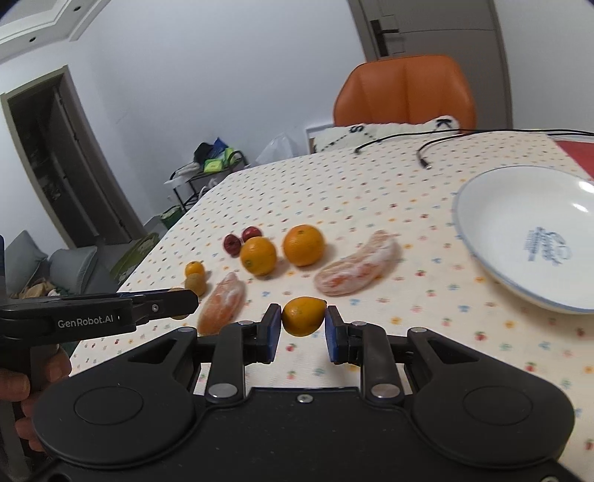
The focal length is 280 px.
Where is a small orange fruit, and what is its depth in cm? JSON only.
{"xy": [304, 245], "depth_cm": 26.2}
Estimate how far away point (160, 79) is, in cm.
165.4
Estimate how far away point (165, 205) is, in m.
2.474
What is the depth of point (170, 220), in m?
2.048
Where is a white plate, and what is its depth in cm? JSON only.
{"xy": [526, 221], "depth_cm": 21.3}
